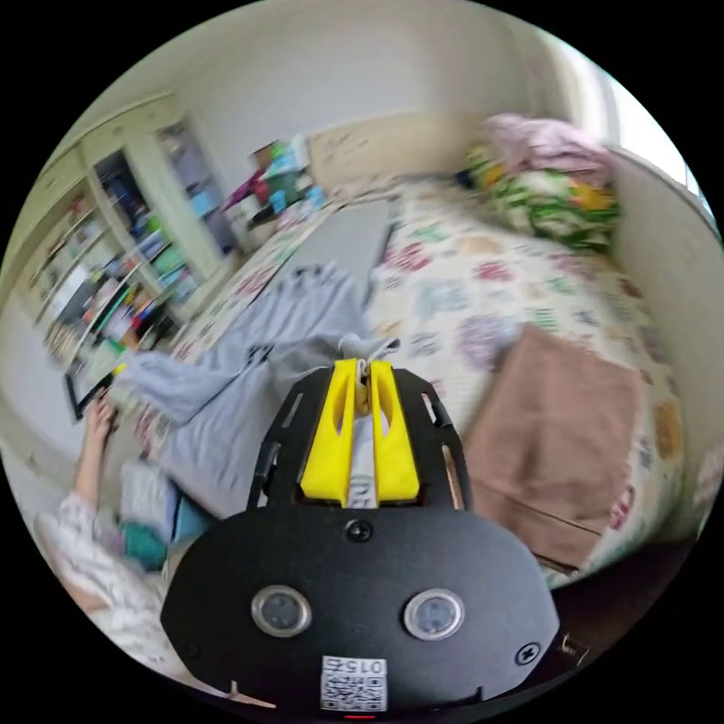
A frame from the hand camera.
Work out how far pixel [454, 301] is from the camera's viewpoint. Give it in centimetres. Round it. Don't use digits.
Sixty centimetres.
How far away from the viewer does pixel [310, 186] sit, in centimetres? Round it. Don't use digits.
One hundred sixty-eight centimetres.
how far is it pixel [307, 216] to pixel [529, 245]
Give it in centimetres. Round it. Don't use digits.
One hundred sixty-one centimetres.
